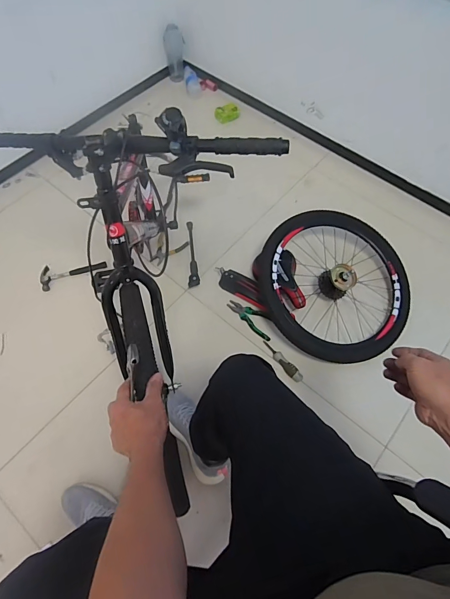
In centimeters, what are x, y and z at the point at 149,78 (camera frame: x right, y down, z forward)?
(-36.7, -106.9, 174.4)

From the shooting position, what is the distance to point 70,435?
101.3 cm

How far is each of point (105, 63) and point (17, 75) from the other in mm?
385

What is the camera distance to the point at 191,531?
955mm

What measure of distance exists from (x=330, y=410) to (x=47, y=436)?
32.90 inches

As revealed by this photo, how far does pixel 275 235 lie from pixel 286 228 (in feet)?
0.17

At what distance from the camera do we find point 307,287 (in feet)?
4.26

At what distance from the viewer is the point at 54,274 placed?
4.251 ft

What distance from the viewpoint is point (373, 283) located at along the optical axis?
1.34 metres

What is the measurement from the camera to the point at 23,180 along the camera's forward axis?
1509 mm

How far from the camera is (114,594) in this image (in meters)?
0.33

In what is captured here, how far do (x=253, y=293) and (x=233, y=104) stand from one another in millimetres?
1016

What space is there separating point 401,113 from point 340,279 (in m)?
0.79

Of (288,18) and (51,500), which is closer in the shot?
(51,500)

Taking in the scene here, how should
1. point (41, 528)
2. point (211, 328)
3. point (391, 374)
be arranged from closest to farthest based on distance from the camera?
point (391, 374) → point (41, 528) → point (211, 328)

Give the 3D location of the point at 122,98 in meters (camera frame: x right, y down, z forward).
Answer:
(-0.494, -0.968, 1.739)

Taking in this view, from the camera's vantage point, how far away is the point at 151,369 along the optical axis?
628mm

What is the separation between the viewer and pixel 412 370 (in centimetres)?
52.7

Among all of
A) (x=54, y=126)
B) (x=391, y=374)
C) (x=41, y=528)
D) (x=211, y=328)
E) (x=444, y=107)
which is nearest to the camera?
(x=391, y=374)

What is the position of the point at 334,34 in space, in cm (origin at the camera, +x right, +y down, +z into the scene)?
(40.8, -98.5, 134.1)

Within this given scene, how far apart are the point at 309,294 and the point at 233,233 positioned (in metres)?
0.39

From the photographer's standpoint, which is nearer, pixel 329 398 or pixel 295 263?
pixel 329 398

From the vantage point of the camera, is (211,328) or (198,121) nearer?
(211,328)
